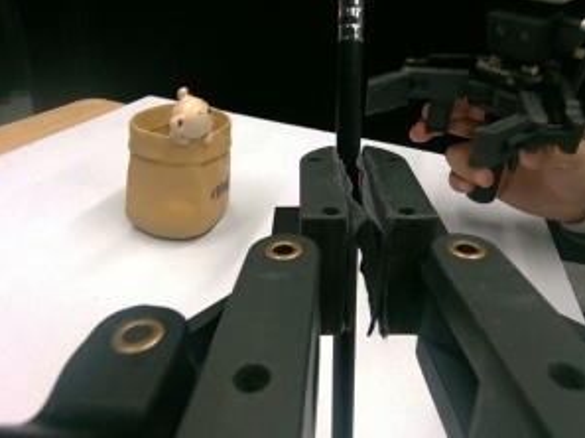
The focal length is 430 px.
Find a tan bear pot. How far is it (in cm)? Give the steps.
Position in the image: (178, 174)
Endpoints: (129, 169), (230, 174)
Size in pixels = sqrt((230 - 129)^2 + (174 - 169)^2) = 101 px
True size: about 7.0 cm
Distance from the camera = focal length * true size / size in pixels = 430 * 7.0 / 101 = 29.8 cm
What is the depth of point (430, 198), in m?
0.430
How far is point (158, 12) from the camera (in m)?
1.035
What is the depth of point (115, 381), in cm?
4.8
